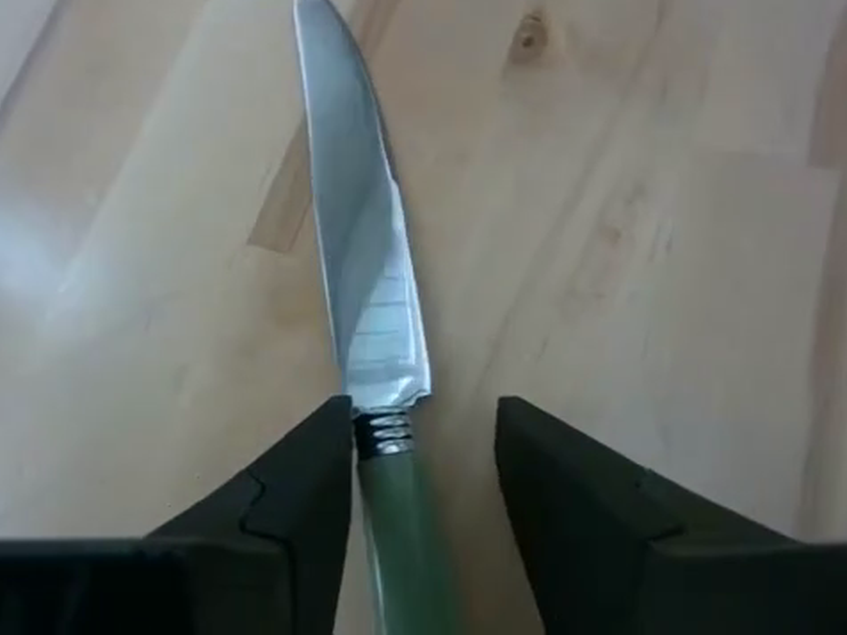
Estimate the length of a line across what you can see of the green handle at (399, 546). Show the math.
Actual span ≈ 1.4 cm
Edge pixels: (368, 550), (444, 541)
Span in pixels = √((444 - 368)² + (550 - 541)²) = 77 px
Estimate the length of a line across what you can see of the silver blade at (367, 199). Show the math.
Actual span ≈ 1.9 cm
Edge pixels: (316, 208), (398, 194)
Span in pixels = √((398 - 316)² + (208 - 194)²) = 83 px
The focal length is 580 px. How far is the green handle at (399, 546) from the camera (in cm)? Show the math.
Depth = focal length · actual span / span in pixels = 580 · 1.4 / 77 = 10.5 cm
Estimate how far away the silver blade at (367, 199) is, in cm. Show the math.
Depth = focal length · actual span / span in pixels = 580 · 1.9 / 83 = 13.3 cm
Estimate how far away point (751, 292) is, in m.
0.108
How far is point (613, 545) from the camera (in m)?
0.065
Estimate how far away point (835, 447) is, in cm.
9.8
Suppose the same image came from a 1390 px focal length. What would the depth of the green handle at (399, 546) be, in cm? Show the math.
Depth = focal length · actual span / span in pixels = 1390 · 1.4 / 77 = 25.3 cm
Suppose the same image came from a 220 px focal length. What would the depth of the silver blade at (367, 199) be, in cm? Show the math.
Depth = focal length · actual span / span in pixels = 220 · 1.9 / 83 = 5.0 cm
